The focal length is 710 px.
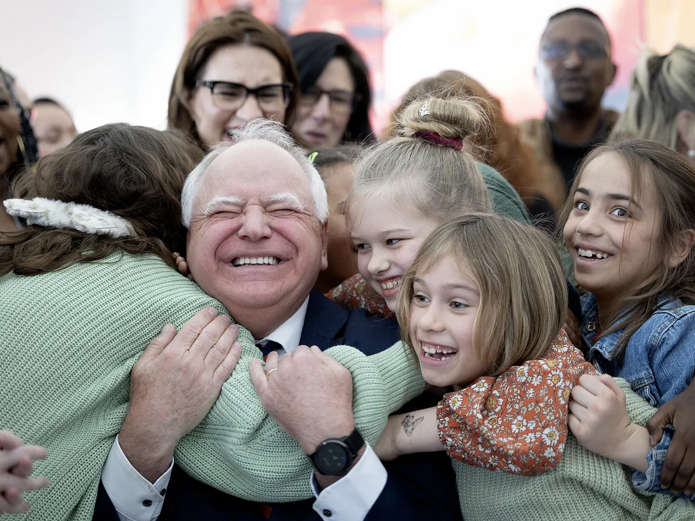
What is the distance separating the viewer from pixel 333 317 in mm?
2274

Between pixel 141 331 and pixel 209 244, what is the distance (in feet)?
1.13

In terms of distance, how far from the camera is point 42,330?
6.01 ft

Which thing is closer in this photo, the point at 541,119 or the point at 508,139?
the point at 508,139

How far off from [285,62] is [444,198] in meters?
1.49

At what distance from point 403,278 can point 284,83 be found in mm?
1658

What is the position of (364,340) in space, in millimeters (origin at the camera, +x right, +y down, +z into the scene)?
(54, 249, 2216)

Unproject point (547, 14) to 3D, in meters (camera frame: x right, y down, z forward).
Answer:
(1.49, -1.83, 5.26)

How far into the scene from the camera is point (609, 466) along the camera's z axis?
1802 mm

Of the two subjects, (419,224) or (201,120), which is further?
(201,120)

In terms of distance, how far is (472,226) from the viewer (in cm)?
188

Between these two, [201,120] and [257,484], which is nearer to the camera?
[257,484]

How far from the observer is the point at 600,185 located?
2188 millimetres

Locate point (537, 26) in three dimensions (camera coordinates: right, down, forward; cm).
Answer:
(141, -174, 527)

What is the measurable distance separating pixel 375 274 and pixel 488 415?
632 millimetres

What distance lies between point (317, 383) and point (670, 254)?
1160 mm

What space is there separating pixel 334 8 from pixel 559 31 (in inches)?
96.7

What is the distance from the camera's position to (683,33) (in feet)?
16.3

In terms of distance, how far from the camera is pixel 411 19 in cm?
563

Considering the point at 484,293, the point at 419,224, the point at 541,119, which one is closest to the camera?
the point at 484,293

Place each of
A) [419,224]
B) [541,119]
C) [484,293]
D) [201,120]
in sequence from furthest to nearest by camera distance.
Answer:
[541,119] → [201,120] → [419,224] → [484,293]

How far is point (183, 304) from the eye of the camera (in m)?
2.03

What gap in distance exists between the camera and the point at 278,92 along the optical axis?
10.8 feet
